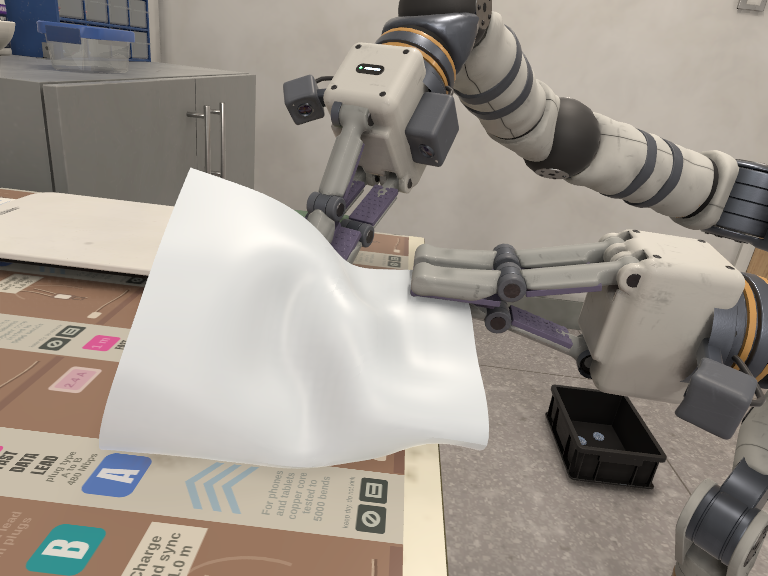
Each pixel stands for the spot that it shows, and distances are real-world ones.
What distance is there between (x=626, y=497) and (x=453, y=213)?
113.7 centimetres

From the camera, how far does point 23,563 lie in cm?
19.2

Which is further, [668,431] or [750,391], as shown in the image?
[668,431]

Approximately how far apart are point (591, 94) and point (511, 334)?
91.0 cm

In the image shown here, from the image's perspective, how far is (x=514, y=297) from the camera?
0.929 feet

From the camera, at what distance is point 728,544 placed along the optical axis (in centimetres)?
73.0

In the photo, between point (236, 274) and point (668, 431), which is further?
point (668, 431)

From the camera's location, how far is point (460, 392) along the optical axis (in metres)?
0.253

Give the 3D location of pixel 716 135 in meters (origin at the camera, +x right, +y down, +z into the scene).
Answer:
(1.175, -0.539, 1.926)

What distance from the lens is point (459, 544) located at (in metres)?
1.149

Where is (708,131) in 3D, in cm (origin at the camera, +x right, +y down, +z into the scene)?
(114.4, -55.2, 192.2)

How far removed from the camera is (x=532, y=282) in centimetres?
28.2

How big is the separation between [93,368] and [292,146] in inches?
71.06

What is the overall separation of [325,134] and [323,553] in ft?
6.261

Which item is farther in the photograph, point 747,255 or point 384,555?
point 747,255

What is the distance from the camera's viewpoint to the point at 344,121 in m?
0.334

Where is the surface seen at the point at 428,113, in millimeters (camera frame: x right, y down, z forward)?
(28, -110, 344)

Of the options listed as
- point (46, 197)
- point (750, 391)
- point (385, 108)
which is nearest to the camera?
point (750, 391)

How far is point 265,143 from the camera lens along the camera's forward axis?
2.012 meters

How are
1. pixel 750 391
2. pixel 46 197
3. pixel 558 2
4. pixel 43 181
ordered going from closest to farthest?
pixel 750 391 < pixel 46 197 < pixel 43 181 < pixel 558 2

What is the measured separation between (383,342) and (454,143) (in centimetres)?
182.4

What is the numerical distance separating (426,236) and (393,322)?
1.861m

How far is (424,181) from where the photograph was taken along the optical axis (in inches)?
80.17
